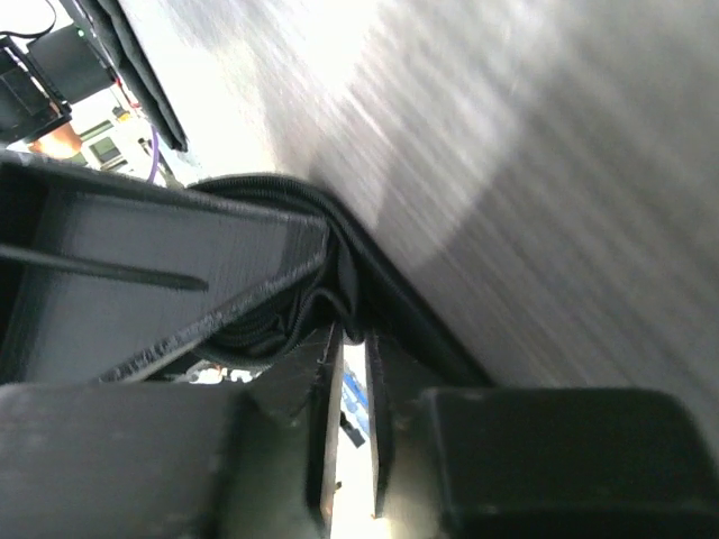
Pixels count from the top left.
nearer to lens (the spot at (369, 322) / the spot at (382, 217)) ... the spot at (382, 217)
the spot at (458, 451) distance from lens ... 3 cm
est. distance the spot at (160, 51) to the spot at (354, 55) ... 19 cm
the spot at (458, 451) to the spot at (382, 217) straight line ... 7 cm
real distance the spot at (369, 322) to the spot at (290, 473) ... 7 cm
